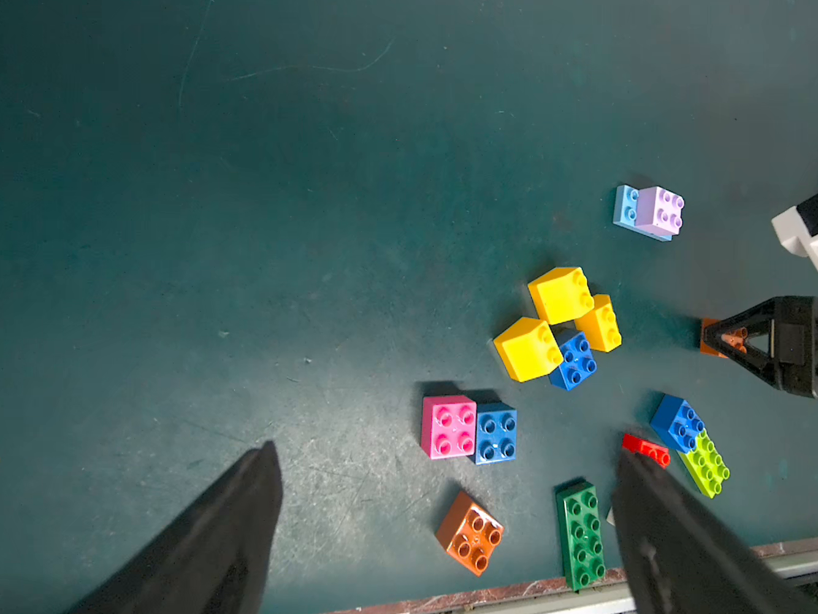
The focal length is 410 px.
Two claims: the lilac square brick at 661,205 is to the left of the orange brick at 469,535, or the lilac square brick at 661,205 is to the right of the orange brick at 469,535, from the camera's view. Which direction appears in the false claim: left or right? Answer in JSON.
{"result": "left"}

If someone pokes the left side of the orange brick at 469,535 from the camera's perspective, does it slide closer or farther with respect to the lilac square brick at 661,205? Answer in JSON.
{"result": "closer"}

